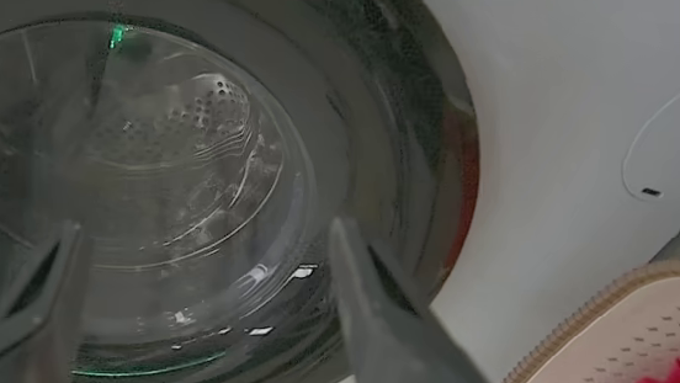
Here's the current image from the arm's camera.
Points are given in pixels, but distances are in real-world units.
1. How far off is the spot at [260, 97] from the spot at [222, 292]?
19.6 centimetres.
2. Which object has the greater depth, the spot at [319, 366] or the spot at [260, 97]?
The spot at [319, 366].
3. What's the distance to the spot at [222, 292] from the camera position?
52.0 centimetres.
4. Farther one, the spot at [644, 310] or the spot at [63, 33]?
The spot at [644, 310].
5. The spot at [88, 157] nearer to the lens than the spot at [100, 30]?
No.
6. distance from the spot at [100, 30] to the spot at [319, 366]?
33.0 centimetres.
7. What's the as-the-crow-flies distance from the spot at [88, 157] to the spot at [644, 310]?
41.6 centimetres.
